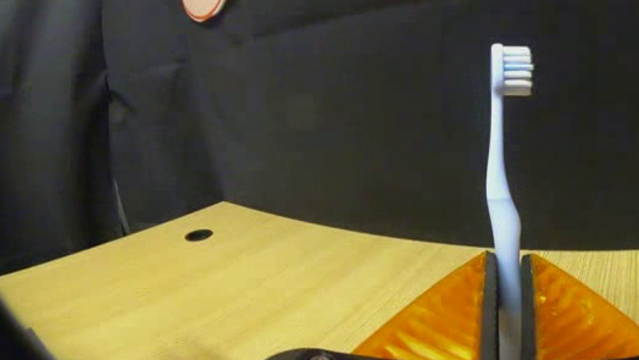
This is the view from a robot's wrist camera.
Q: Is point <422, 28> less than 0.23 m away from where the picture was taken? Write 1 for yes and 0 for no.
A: 0
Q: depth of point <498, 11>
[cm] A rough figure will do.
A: 25
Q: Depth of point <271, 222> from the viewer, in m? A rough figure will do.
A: 0.66
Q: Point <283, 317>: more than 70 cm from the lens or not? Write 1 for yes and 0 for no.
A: 0
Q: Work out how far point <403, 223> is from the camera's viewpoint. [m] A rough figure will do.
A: 0.46
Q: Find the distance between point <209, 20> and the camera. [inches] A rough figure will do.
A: 22
